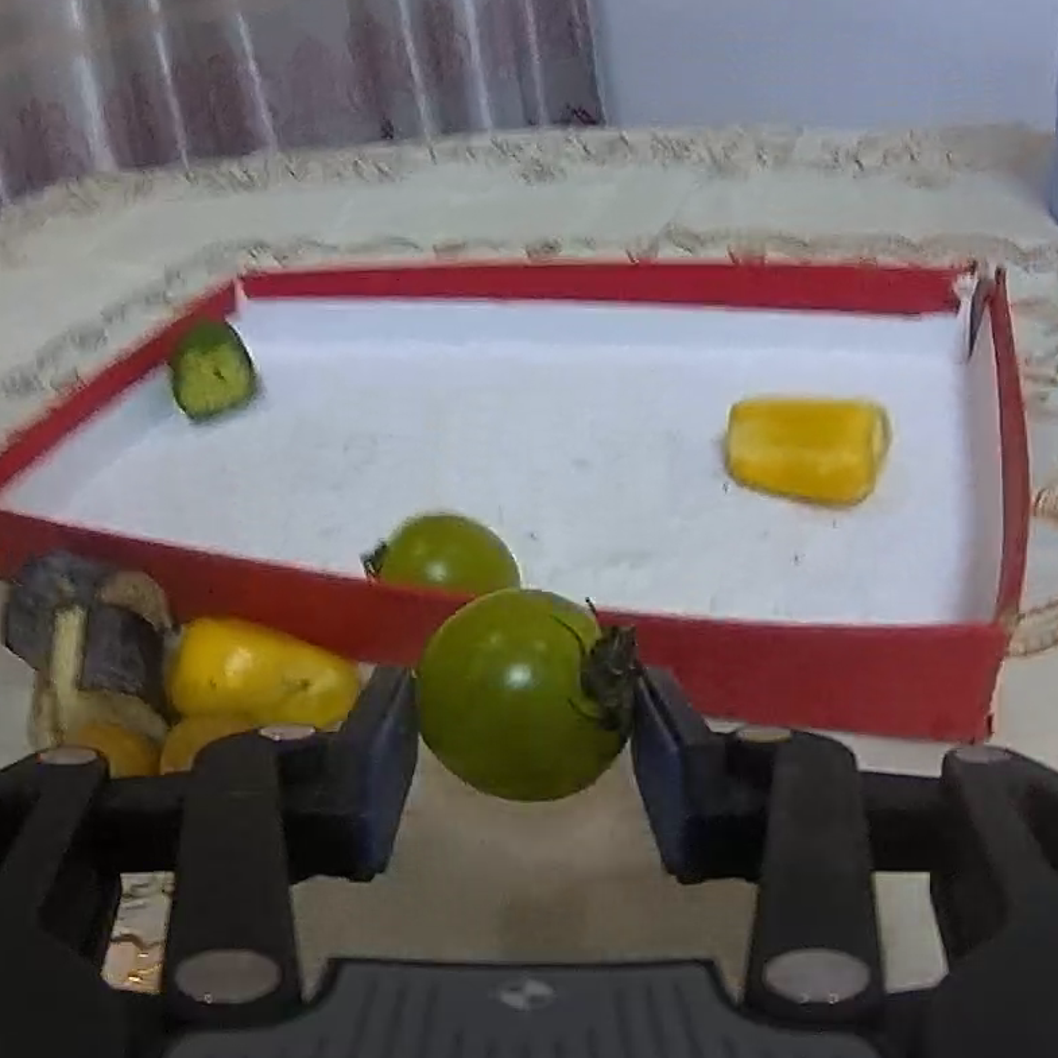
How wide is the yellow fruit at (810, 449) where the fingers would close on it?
0.03 metres
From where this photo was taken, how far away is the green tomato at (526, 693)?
0.13 metres
